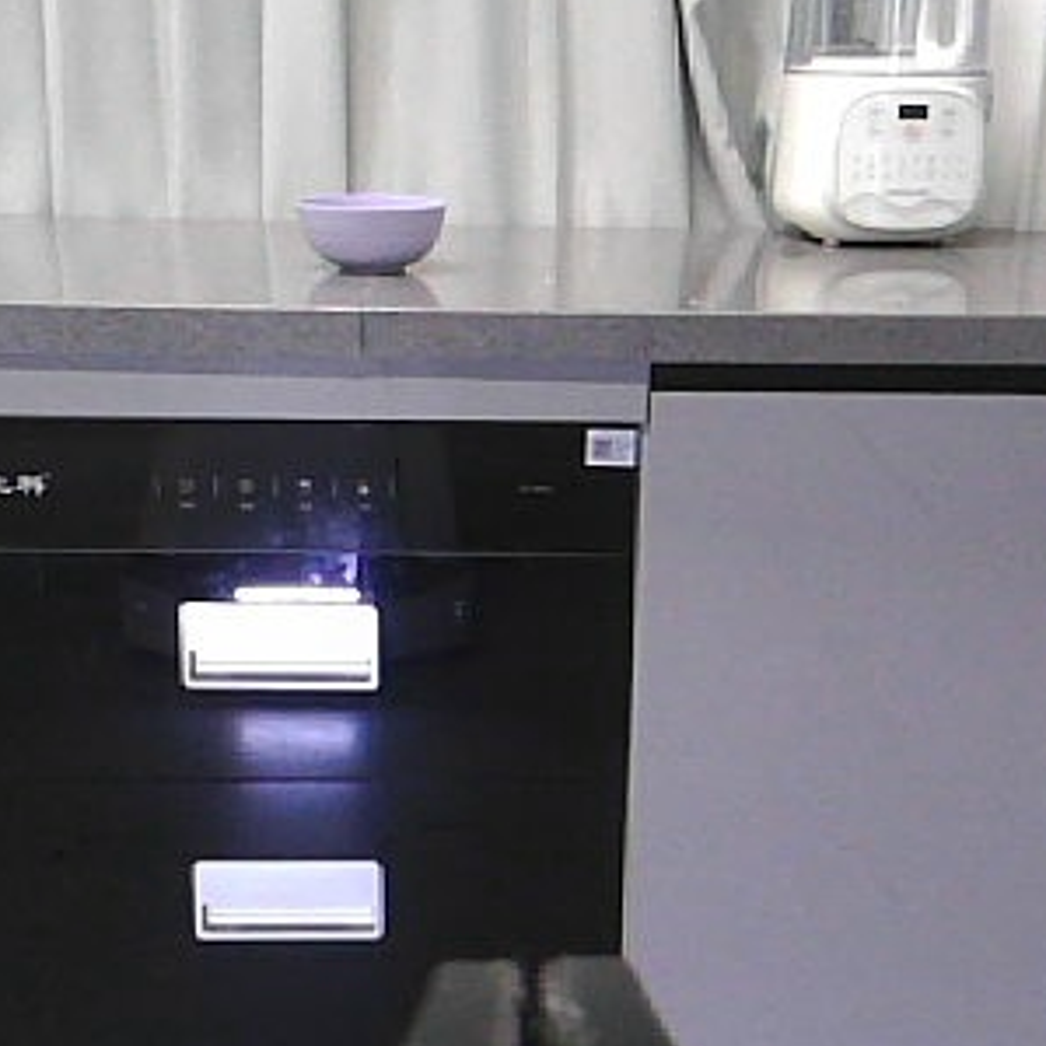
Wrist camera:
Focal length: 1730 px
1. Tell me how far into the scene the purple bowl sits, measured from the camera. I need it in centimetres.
I'd estimate 147.5cm.
